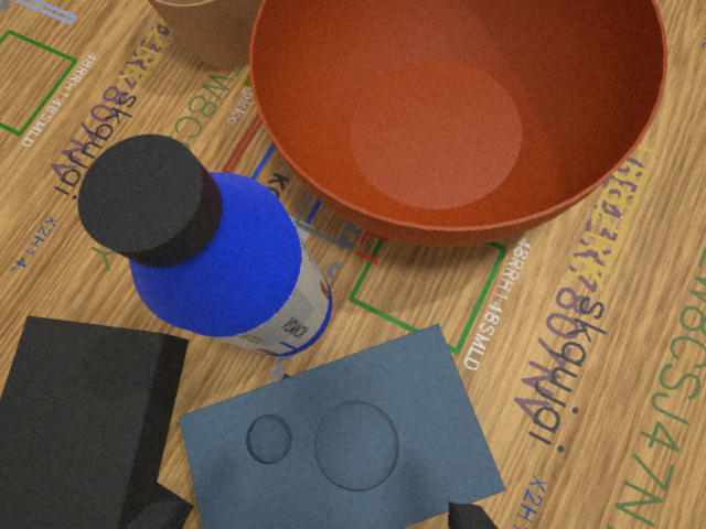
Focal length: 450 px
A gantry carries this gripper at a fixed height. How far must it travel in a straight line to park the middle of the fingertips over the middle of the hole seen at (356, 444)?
~0.008 m
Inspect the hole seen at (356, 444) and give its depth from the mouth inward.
~0.003 m
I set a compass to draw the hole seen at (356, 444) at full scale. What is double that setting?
~0.039 m
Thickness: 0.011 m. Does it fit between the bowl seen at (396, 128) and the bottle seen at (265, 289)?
Yes
